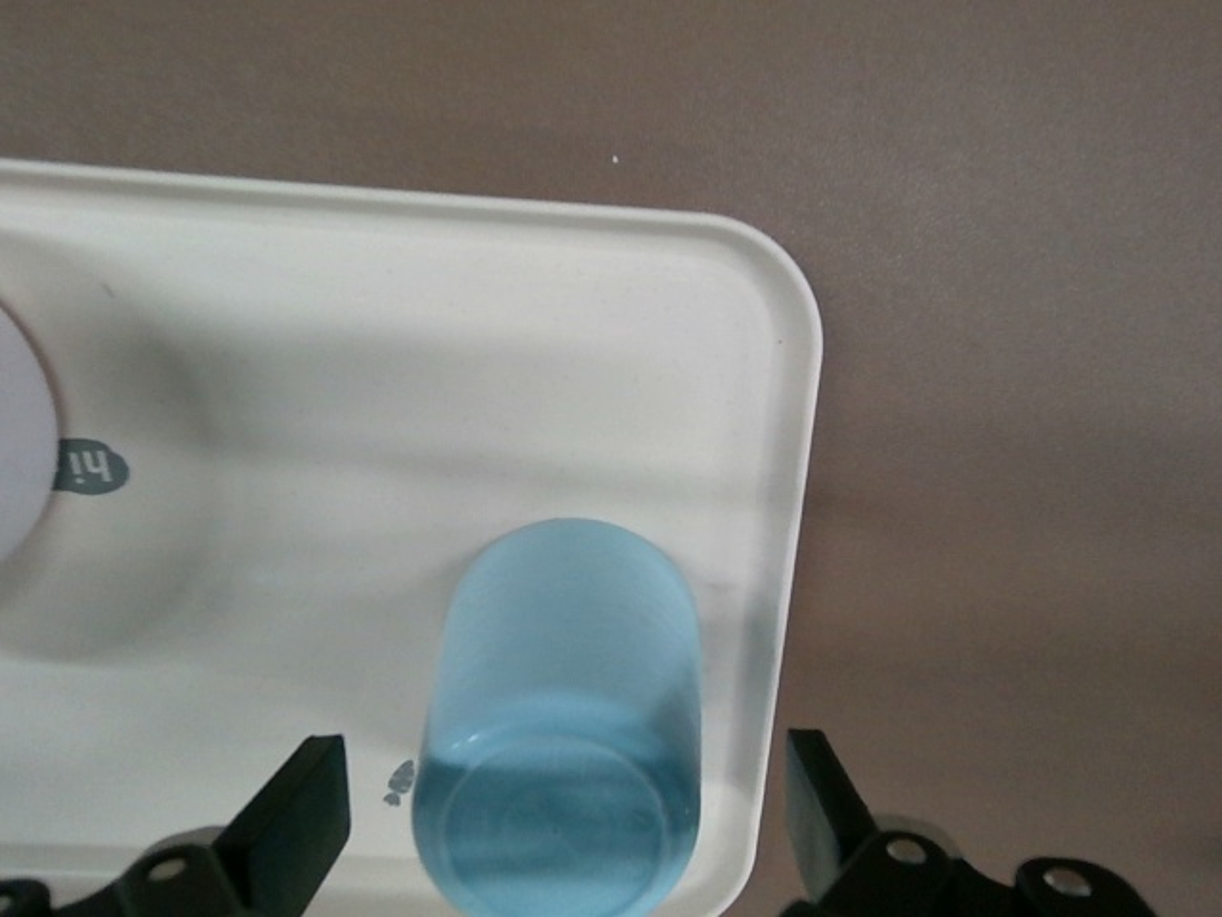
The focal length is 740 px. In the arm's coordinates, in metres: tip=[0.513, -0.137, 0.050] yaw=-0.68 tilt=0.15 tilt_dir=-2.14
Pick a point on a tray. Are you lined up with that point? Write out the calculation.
Tray: pixel (325, 386)
Where the gripper would land: (570, 746)
Error right in the picture ≈ -0.066 m
Error up in the picture ≈ 0.074 m
Picture right, in the arm's axes = (cos(yaw), sin(yaw)) = (cos(-0.68), sin(-0.68)) = (0.778, -0.629)
Picture up, in the arm's axes = (-sin(yaw), cos(yaw)) = (0.629, 0.778)
Move = error right * picture right + error up * picture up = -0.066 * (0.778, -0.629) + 0.074 * (0.629, 0.778) = (-0.005, 0.099) m
Target = tip + move = (0.513, -0.137) + (-0.005, 0.099) = (0.508, -0.038) m
Length of the move = sqrt((-0.005)^2 + 0.099^2) = 0.099 m
Lined up (within 0.02 m)? 0.099 >= 0.02, so no
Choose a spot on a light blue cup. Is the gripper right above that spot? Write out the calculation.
Light blue cup: pixel (558, 791)
Where the gripper would land: (570, 746)
Error right in the picture ≈ 0.000 m
Error up in the picture ≈ 0.013 m (measured parallel to the ground, though from here the point appears below the landing spot)
Picture right, in the arm's axes = (cos(yaw), sin(yaw)) = (cos(-0.68), sin(-0.68)) = (0.778, -0.629)
Picture up, in the arm's axes = (-sin(yaw), cos(yaw)) = (0.629, 0.778)
Move = error right * picture right + error up * picture up = 0.000 * (0.778, -0.629) + 0.013 * (0.629, 0.778) = (0.008, 0.010) m
Target = tip + move = (0.513, -0.137) + (0.008, 0.010) = (0.521, -0.127) m
Length of the move = sqrt(0.008^2 + 0.010^2) = 0.013 m
Lined up (within 0.02 m)? 0.013 < 0.02, so yes
